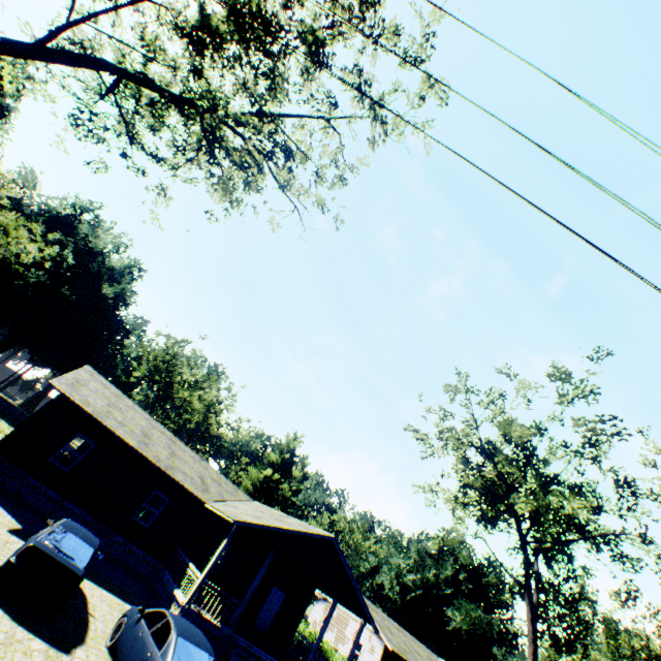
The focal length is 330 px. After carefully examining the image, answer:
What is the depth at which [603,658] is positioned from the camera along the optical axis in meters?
40.8

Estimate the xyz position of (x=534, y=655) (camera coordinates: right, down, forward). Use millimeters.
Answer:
(11273, 17952, 18266)

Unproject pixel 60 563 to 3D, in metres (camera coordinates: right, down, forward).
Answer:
(-7.16, 6.17, 8.76)

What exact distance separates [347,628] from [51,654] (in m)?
33.4

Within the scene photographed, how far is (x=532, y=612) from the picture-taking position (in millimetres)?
19234

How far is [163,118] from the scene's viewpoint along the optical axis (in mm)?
16562

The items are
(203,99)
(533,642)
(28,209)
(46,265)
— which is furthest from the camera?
(28,209)

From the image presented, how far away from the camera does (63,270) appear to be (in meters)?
55.9

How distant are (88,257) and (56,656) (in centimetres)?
7061

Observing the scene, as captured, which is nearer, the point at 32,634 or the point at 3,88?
the point at 32,634

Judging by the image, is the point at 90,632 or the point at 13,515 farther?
the point at 13,515

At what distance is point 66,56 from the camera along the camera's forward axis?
10.6m

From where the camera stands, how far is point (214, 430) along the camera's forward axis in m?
79.2

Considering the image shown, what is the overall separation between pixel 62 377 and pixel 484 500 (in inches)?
1042

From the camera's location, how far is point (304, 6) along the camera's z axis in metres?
11.8

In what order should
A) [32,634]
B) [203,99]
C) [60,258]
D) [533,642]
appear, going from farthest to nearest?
[60,258], [533,642], [203,99], [32,634]

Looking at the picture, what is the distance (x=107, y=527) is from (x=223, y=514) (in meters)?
6.13

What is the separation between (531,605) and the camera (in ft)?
63.7

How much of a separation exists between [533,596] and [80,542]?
25.1 meters

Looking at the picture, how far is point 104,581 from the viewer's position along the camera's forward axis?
1380cm

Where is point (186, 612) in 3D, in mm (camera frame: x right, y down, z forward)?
(-6079, 11919, 13945)

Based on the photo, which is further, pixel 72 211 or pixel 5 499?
pixel 72 211

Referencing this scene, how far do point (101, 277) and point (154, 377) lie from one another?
2515 cm
